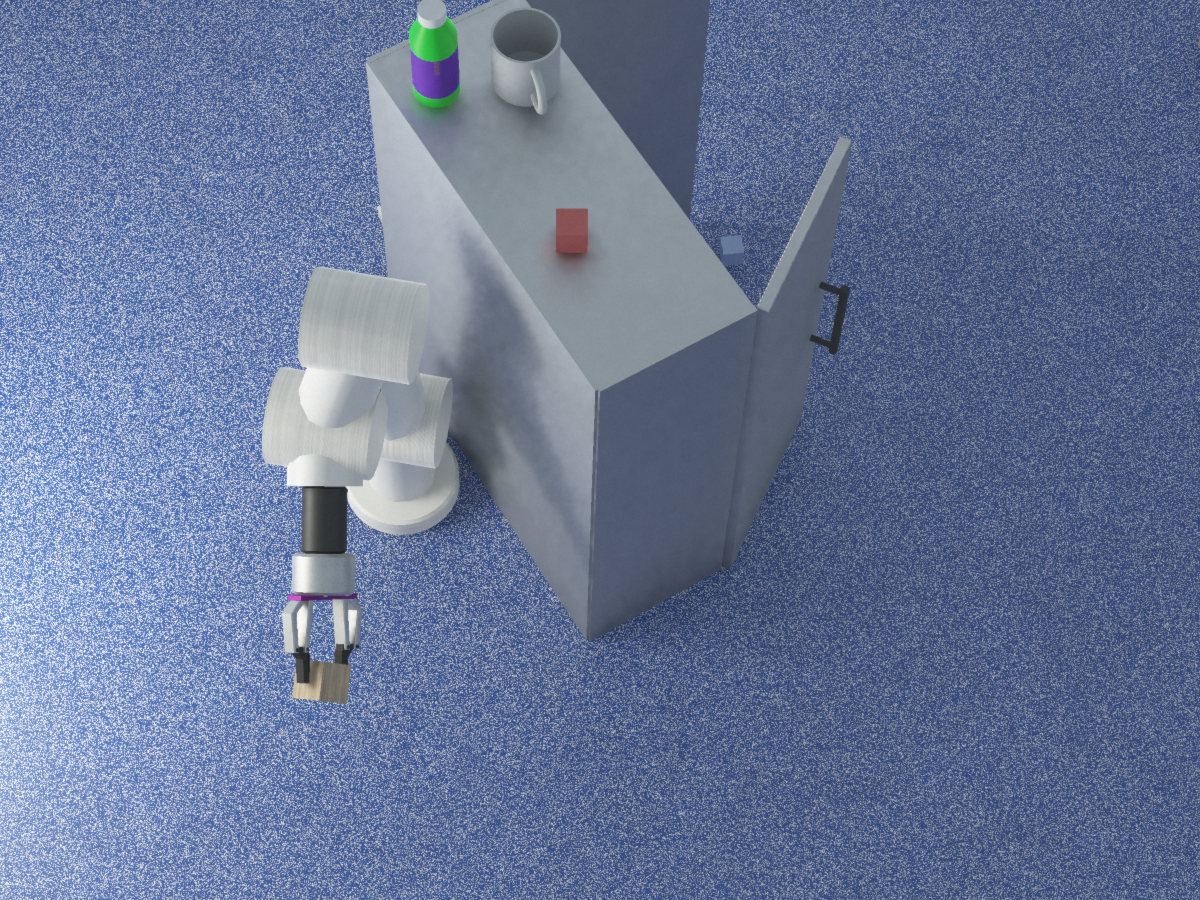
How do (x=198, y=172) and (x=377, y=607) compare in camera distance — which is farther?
(x=198, y=172)

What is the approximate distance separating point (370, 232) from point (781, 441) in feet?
2.132

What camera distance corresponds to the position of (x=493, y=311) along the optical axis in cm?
270.4

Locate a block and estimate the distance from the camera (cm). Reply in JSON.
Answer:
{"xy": [571, 230], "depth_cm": 255.1}

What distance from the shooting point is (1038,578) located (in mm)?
3088

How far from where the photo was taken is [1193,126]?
3.429 meters

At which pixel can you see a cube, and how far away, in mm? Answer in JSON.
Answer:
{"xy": [325, 683], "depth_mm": 2743}

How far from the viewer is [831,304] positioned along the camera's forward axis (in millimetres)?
3277

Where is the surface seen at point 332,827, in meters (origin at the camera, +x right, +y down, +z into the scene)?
(-0.316, 0.446, 2.912)

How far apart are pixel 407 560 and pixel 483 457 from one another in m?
0.161

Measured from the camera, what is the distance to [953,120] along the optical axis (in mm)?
3426

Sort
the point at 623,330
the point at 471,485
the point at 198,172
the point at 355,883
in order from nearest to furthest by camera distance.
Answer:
the point at 623,330
the point at 355,883
the point at 471,485
the point at 198,172

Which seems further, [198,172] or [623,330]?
[198,172]

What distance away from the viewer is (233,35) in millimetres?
3472

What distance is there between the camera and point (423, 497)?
3.086 meters

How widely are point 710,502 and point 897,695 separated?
353mm

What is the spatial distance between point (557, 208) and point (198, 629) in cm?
80.2

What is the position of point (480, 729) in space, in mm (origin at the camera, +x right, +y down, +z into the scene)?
(-144, 337, 2975)

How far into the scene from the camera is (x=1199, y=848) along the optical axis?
9.582ft
